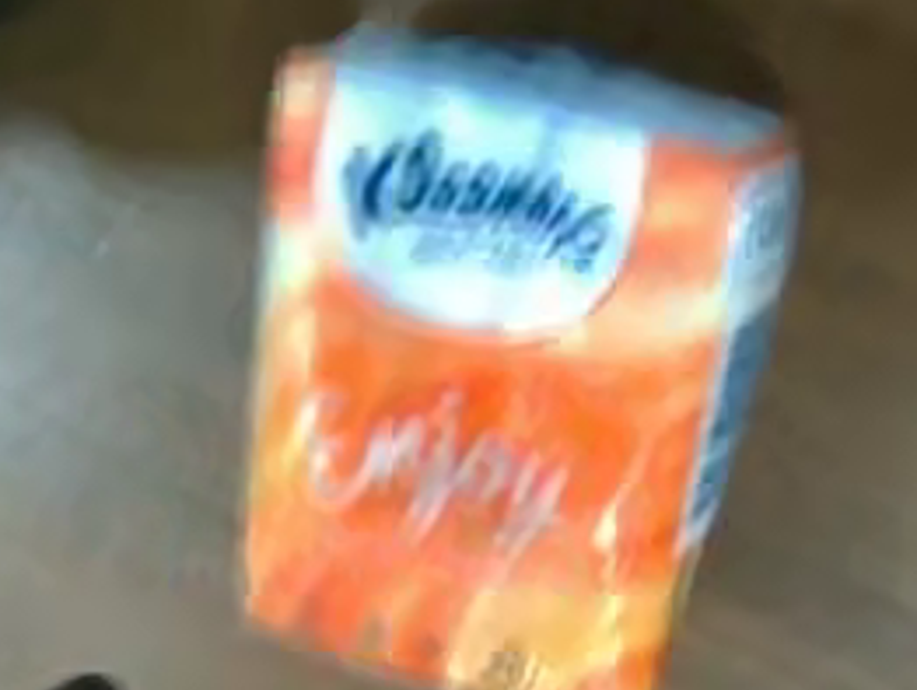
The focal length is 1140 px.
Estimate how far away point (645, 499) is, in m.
0.123
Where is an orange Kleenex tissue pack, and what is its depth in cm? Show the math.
Pixel: (512, 383)
Edge pixels: (260, 297), (732, 439)
Size in pixels = sqrt((732 - 260)**2 + (439 - 297)**2) = 493 px
Actual size ~ 5.5 cm
Distance from the camera = focal length * actual size / size in pixels = 1140 * 5.5 / 493 = 12.7 cm
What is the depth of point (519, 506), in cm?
12.6
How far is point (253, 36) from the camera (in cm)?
14.7
